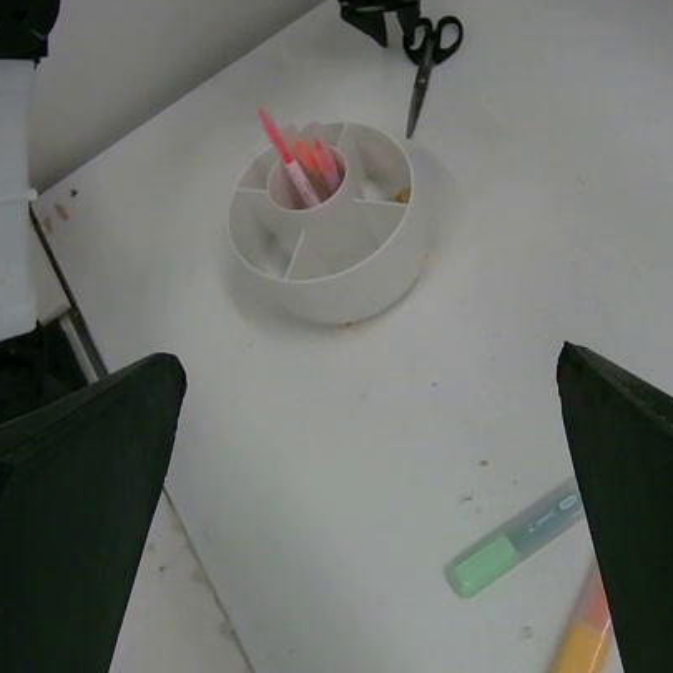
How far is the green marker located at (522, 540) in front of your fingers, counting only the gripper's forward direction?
6.0 cm
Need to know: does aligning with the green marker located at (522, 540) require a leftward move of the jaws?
no
